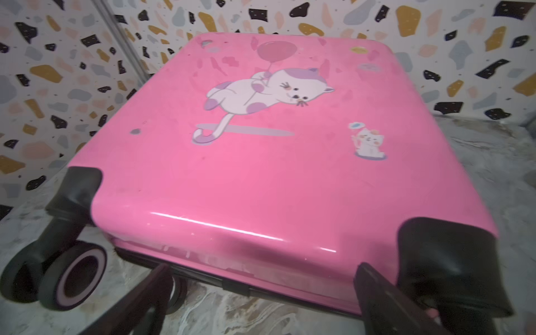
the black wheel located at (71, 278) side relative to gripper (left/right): left
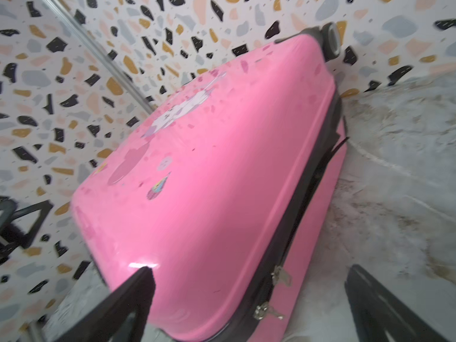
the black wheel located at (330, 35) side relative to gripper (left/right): right
